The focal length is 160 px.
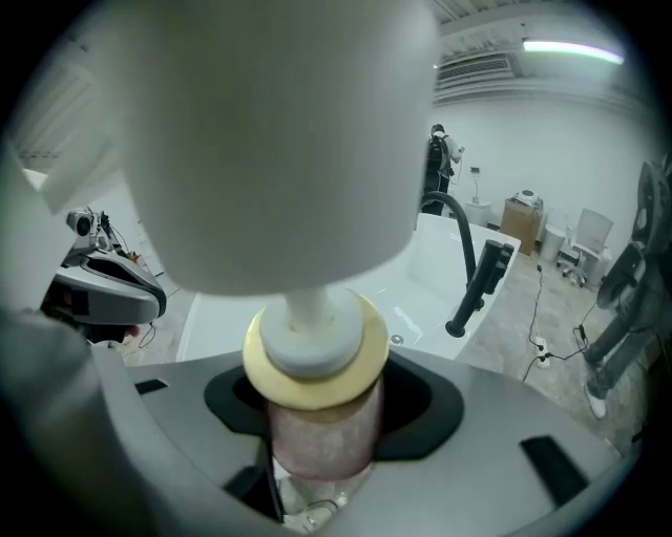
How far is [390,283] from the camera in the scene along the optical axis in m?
1.12

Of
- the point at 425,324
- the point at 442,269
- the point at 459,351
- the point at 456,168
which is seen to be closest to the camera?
the point at 459,351

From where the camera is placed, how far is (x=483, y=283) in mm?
201

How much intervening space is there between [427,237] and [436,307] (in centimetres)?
51.1

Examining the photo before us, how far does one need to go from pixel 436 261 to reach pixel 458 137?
3310 millimetres

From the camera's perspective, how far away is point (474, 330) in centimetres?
26.8

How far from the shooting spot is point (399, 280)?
1152mm

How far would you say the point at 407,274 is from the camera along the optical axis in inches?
46.24

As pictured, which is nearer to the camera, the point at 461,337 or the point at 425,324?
the point at 461,337

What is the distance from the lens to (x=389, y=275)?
3.623 feet

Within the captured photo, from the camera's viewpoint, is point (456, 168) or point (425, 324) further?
point (456, 168)

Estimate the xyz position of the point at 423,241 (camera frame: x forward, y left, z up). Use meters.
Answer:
(1.097, -0.656, 0.179)

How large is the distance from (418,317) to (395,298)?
205mm

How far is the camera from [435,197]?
0.35 m

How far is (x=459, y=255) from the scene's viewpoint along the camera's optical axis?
0.87 meters

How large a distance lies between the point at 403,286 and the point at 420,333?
0.40 m

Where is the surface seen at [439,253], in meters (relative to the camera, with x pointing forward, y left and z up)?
(0.990, -0.718, 0.086)

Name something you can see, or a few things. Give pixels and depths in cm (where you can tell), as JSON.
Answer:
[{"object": "small pink bottle", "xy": [320, 432]}, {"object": "black faucet", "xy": [469, 271], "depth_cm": 30.4}]
